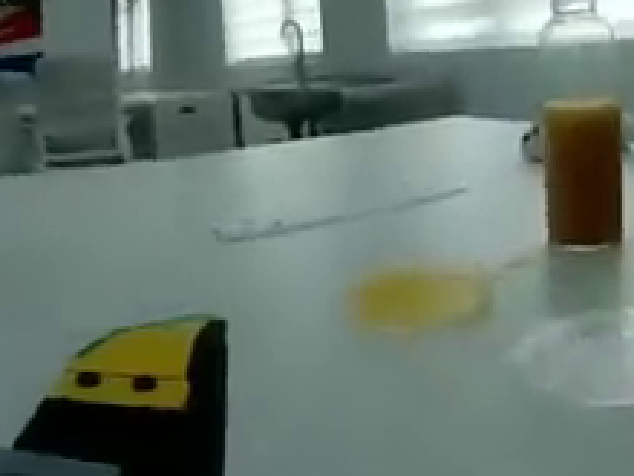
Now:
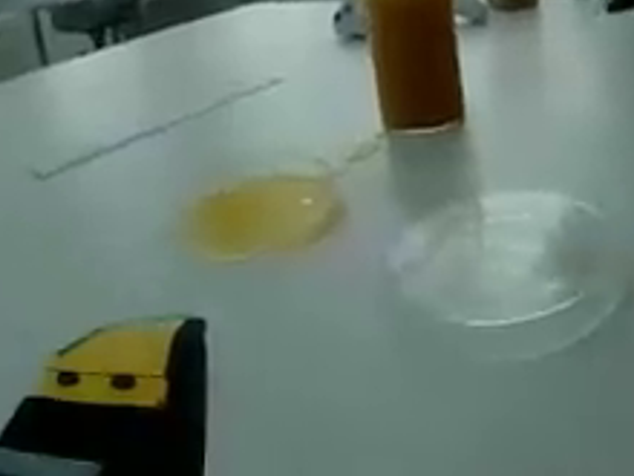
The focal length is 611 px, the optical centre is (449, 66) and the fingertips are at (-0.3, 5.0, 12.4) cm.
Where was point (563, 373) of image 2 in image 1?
out of view
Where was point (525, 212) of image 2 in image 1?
out of view
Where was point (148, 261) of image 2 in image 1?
[310, 323]
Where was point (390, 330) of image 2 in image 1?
[513, 403]
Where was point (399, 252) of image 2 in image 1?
[537, 343]
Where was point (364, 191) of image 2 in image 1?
[516, 293]
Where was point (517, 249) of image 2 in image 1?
out of view
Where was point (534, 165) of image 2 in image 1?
out of view
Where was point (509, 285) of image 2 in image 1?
[633, 381]
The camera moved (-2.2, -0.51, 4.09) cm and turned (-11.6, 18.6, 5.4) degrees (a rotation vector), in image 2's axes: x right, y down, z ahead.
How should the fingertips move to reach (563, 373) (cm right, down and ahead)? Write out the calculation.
Same point in image 1: out of view, so can't triangulate
Estimated depth ~ 20.0 cm
Right of the camera ~ 4.2 cm
Down from the camera ~ 11.2 cm
From the fingertips = (right, down, depth) - fingertips = (4.2, 11.2, 20.0) - (-0.3, 5.0, 12.4) = (4.5, 6.2, 7.6) cm
Between the fingers? no
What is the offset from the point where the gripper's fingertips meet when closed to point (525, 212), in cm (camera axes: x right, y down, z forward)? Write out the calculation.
Same point in image 1: out of view, so can't triangulate
Estimated depth ~ 32.2 cm
Right of the camera ~ 4.2 cm
Down from the camera ~ 7.8 cm
From the fingertips = (right, down, depth) - fingertips = (4.2, 7.8, 32.2) - (-0.3, 5.0, 12.4) = (4.5, 2.8, 19.8) cm
Between the fingers? no
